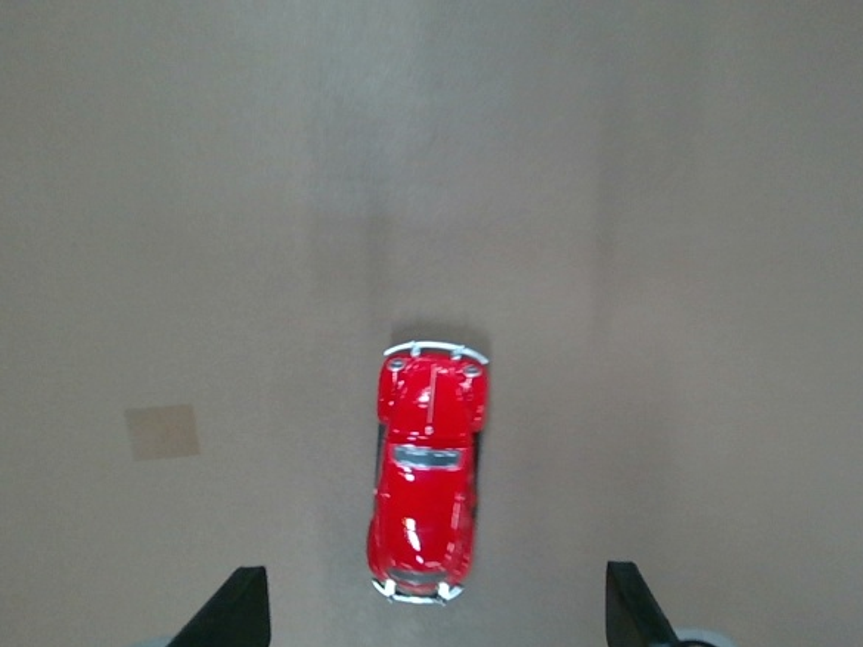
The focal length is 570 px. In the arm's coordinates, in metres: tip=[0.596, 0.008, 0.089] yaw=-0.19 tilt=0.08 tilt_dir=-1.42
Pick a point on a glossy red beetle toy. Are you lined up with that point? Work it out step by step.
Glossy red beetle toy: at (434, 382)
Where the gripper would land: (446, 486)
Error right in the image ≈ -0.004 m
Error up in the image ≈ 0.042 m
Image right, in the arm's axes = (cos(yaw), sin(yaw)) = (cos(-0.19), sin(-0.19)) = (0.982, -0.189)
Image up, in the arm's axes = (-sin(yaw), cos(yaw)) = (0.189, 0.982)
Move = error right × image right + error up × image up = -0.004 × (0.982, -0.189) + 0.042 × (0.189, 0.982) = (0.004, 0.042) m
Target = tip + move = (0.596, 0.008) + (0.004, 0.042) = (0.600, 0.050) m
Distance to move = √(0.004² + 0.042²) = 0.042 m
Lined up (within 0.02 m)? 0.042 ≥ 0.02, so no
